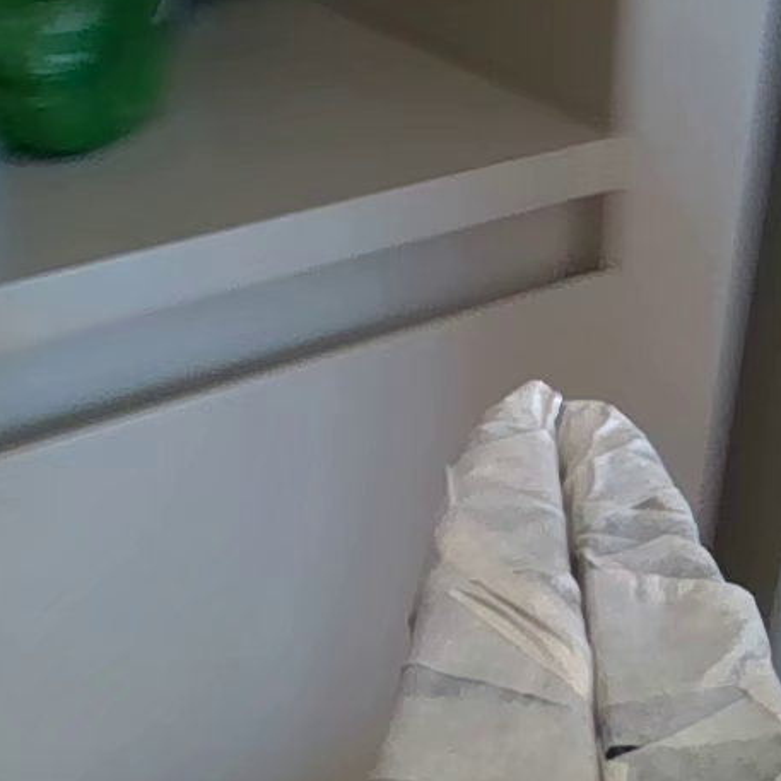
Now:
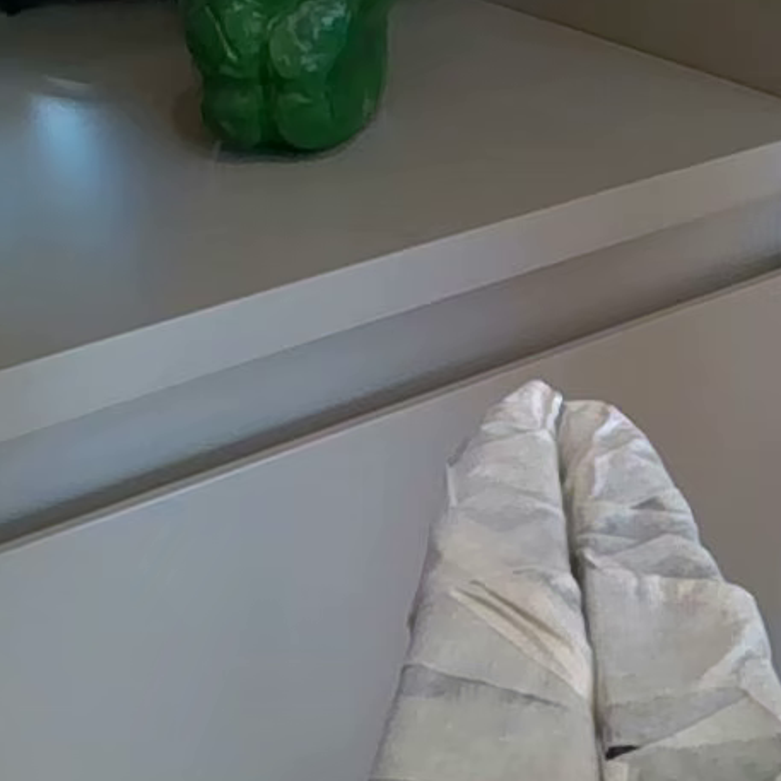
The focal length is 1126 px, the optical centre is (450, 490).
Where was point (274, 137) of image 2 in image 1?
[19, 140]
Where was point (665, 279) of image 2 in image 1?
[422, 291]
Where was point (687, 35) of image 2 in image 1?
[481, 44]
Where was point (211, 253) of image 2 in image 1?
out of view
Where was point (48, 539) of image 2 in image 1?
out of view
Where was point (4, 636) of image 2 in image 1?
out of view
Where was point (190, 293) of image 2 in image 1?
out of view
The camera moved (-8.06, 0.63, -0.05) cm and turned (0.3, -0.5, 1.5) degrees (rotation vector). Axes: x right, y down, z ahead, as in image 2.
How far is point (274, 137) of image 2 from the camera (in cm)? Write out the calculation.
In image 1: (19, 140)
Lens distortion: small
Without the rotation = (19, 140) rotated by (-0.3, 0.5, -1.5) degrees = (22, 159)
Disparity in x = 22 − 274 = -252 px
Pixels from centre = 22 − 450 = -428 px
Depth = (focal length × move right − pixels from centre × move ahead) ÷ disparity = (1126 × (-8.06) − (-428) × (-0.05)) ÷ (-252) = (-9075.56 − 21.4) ÷ (-252) = -9096.96 ÷ (-252) = 36.1 cm
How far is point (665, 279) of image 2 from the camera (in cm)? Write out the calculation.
In image 1: (422, 291)
Lens distortion: small
Without the rotation = (422, 291) rotated by (-0.3, 0.5, -1.5) degrees = (427, 298)
Disparity in x = 427 − 665 = -238 px
Pixels from centre = 427 − 450 = -23 px
Depth = (focal length × move right − pixels from centre × move ahead) ÷ disparity = (1126 × (-8.06) − (-23) × (-0.05)) ÷ (-238) = (-9075.56 − 1.15) ÷ (-238) = -9076.71 ÷ (-238) = 38.1 cm
